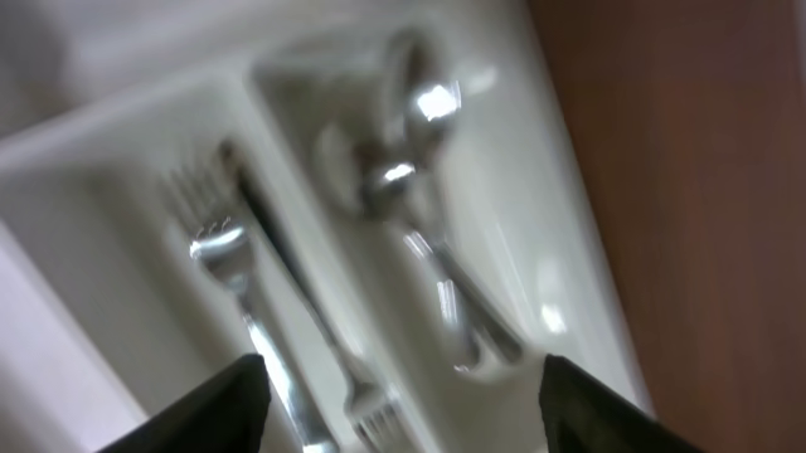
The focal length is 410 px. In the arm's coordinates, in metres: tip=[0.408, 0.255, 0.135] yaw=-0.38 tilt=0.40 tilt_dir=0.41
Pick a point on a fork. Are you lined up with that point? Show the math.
Fork: pixel (203, 208)
Spot straight below the gripper: (331, 256)
Offset right in the image ≈ -0.062 m
Offset up in the image ≈ 0.027 m
Image right, in the arm's axes = (cos(yaw), sin(yaw)) = (cos(-0.38), sin(-0.38)) = (0.929, -0.371)
Image up, in the arm's axes = (-sin(yaw), cos(yaw)) = (0.371, 0.929)
Move = offset right × image right + offset up × image up = -0.062 × (0.929, -0.371) + 0.027 × (0.371, 0.929) = (-0.048, 0.048) m
New position = tip + move = (0.408, 0.255) + (-0.048, 0.048) = (0.360, 0.303) m
Distance to move = √((-0.048)² + 0.048²) = 0.068 m
Lined up (within 0.02 m)? 0.068 ≥ 0.02, so no
